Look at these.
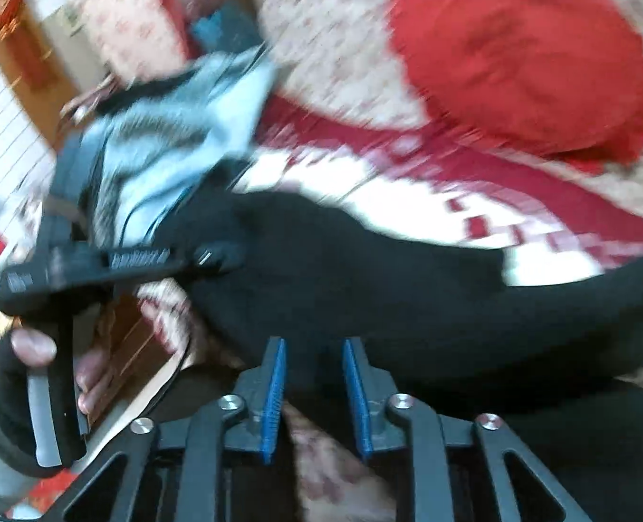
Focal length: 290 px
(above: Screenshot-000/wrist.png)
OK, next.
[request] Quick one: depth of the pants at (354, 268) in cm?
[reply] 17.9
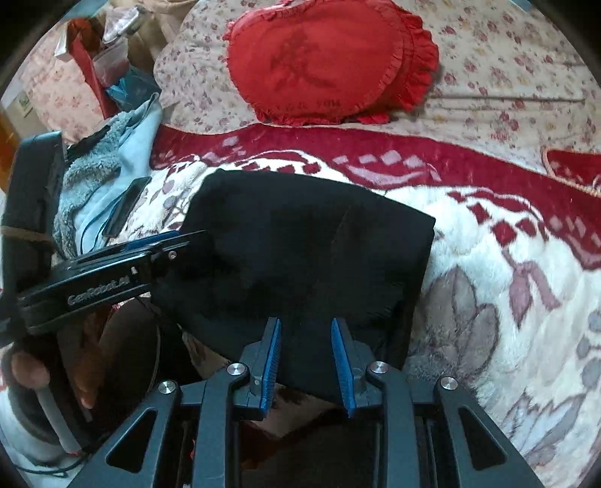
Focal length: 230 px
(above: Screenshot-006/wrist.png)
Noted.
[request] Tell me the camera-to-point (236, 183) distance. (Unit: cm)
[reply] 18.1
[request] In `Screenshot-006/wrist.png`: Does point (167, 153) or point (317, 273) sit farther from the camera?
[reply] point (167, 153)
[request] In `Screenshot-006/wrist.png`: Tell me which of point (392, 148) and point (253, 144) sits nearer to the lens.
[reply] point (392, 148)
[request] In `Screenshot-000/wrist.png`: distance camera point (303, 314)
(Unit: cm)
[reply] 17.5
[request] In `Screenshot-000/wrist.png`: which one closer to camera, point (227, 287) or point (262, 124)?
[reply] point (227, 287)
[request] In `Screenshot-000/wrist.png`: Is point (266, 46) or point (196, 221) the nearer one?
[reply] point (196, 221)
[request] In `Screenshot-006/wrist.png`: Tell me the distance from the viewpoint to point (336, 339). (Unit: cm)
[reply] 10.5
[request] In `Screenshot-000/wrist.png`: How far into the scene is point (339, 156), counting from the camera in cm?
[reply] 34.7
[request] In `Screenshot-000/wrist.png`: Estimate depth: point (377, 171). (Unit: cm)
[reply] 28.1
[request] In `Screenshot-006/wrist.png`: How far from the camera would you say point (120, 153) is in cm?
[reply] 40.4
